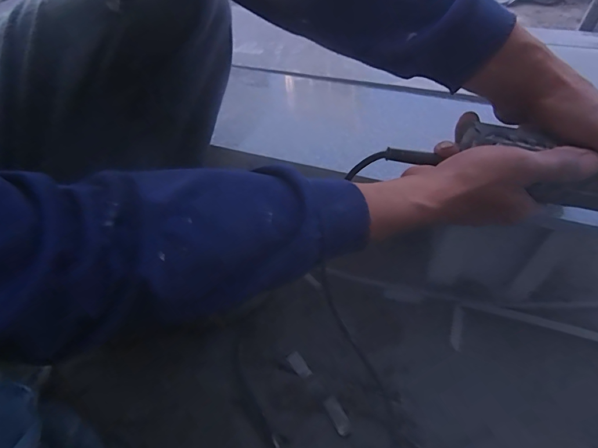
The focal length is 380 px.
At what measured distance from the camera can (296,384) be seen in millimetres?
516

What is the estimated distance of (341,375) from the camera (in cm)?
51.9

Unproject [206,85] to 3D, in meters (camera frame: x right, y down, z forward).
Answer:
(-0.103, -0.154, 0.423)

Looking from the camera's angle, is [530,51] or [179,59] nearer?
[530,51]

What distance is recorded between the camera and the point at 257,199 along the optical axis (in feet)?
0.871

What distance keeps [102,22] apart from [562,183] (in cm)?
41.7

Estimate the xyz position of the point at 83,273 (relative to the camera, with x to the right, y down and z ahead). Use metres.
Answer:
(-0.114, 0.026, 0.201)

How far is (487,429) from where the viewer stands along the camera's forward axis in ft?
1.539

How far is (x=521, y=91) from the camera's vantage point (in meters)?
0.308

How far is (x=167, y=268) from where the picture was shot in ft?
0.752

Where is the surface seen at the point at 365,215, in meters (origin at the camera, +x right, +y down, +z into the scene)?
(0.048, -0.007, 0.276)

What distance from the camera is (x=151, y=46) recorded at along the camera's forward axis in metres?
0.361

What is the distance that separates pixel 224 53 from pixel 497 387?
0.530 m

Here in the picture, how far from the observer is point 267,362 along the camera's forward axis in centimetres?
53.4

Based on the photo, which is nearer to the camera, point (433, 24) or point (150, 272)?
point (150, 272)

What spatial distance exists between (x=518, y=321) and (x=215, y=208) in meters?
0.479

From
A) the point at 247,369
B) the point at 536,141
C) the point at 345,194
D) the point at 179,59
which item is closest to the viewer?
the point at 345,194

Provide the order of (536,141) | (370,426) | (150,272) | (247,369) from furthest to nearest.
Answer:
(247,369)
(370,426)
(536,141)
(150,272)

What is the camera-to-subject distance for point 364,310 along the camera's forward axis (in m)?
0.574

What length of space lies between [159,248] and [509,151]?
25.8 centimetres

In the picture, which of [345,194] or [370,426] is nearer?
[345,194]

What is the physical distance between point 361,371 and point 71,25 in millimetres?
513

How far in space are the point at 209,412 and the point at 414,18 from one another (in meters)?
0.501
